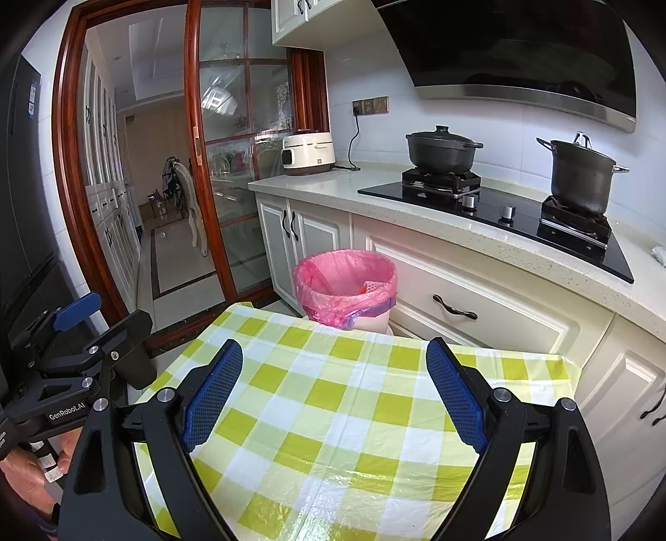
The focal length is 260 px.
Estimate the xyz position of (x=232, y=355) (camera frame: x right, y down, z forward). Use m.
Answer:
(-0.046, 0.037, 0.106)

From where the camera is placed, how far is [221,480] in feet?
0.83

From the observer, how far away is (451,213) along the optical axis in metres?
0.55

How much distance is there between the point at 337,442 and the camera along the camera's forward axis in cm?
31.9

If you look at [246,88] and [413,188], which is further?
[246,88]

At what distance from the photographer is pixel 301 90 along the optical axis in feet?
4.35

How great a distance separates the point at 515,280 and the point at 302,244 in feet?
2.75

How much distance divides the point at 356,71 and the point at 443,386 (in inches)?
61.81

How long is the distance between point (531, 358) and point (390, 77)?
1312 mm

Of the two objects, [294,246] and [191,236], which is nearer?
[294,246]

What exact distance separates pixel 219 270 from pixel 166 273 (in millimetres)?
1301

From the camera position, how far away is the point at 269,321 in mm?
578

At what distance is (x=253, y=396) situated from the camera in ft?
1.30

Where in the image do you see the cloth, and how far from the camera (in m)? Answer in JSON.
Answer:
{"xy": [346, 416], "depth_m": 0.357}

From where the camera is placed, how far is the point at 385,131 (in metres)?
1.17

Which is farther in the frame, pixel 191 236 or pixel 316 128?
pixel 191 236

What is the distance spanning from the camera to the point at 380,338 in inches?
19.83

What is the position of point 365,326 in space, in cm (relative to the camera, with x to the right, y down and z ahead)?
(6.8, 11.2, 55.6)
